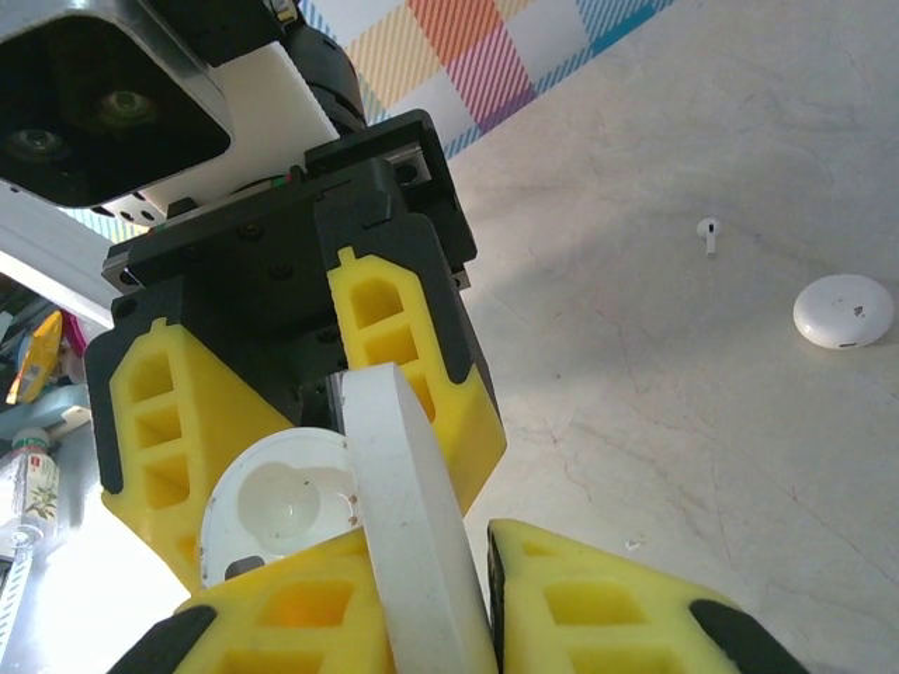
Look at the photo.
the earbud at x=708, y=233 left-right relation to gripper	Right.
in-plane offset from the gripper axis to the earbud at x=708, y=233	Right: 20 centimetres; down: 4 centimetres.
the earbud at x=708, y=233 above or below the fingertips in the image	Above.
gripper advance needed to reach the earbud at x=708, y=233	34 centimetres.
